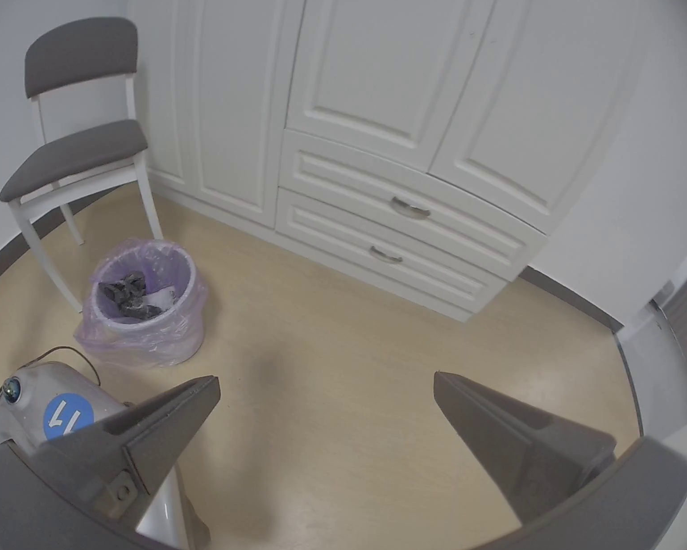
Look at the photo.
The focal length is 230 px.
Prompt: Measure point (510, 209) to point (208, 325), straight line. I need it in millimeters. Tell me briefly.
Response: Point (510, 209) and point (208, 325) are 878 mm apart.

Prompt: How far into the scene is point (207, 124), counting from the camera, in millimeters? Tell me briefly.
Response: The camera sees point (207, 124) at a depth of 587 mm.

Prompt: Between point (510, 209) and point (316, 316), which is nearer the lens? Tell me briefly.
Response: Comparing point (316, 316) and point (510, 209), the smaller distance from the camera belongs to point (510, 209).

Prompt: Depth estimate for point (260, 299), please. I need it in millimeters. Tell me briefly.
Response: Point (260, 299) lies at roughly 694 mm from the camera.

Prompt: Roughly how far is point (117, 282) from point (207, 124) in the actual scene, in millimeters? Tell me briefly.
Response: Measured in 3D, the distance from point (117, 282) to point (207, 124) is 569 mm.

